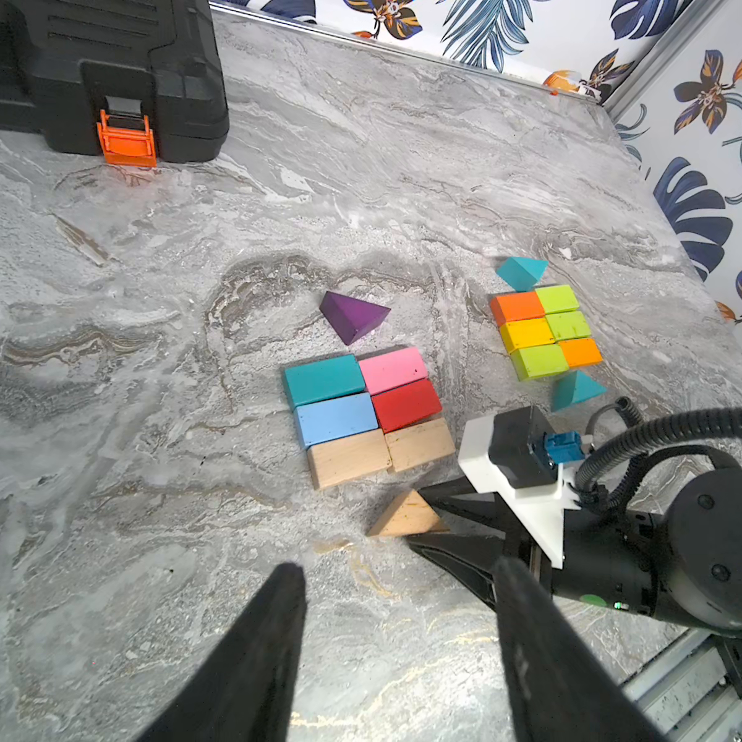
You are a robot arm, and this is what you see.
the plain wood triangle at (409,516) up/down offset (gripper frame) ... down 15.7cm
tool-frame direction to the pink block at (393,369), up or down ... down
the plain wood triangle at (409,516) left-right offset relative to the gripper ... right 0.5cm
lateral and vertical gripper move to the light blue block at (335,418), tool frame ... left 5.2cm / down 9.9cm
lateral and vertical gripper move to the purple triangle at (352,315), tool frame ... left 4.5cm / down 5.1cm
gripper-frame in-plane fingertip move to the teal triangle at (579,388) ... right 18.0cm / down 13.3cm
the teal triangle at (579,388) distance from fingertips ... 37.3cm
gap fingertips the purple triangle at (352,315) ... 28.5cm
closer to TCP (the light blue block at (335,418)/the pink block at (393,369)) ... the light blue block
